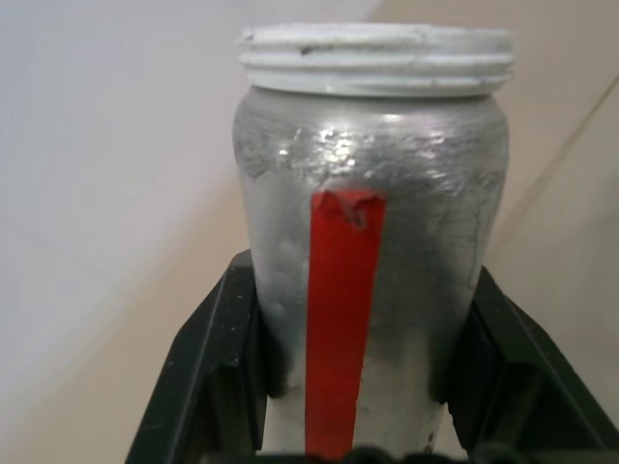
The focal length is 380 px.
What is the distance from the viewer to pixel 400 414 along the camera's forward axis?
0.230 feet

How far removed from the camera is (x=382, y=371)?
0.06m

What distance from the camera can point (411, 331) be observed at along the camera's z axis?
61 mm

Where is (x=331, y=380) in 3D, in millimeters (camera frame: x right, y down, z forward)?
(4, 25, 65)

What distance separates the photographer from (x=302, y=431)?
0.07 meters

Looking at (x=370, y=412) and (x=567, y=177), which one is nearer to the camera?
(x=370, y=412)

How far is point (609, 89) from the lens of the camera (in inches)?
8.52

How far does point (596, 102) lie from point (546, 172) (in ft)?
0.17

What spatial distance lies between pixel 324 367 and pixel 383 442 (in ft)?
0.08

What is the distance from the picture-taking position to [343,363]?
0.06 meters

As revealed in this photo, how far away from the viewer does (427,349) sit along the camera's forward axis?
64mm

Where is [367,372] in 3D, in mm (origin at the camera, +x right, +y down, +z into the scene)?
(10, 23, 64)

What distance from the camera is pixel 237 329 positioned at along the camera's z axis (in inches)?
2.44

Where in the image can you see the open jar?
[371, 222]

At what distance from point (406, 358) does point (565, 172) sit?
7.68 inches

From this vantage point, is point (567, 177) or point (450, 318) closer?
point (450, 318)

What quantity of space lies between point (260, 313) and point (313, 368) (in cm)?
1.4
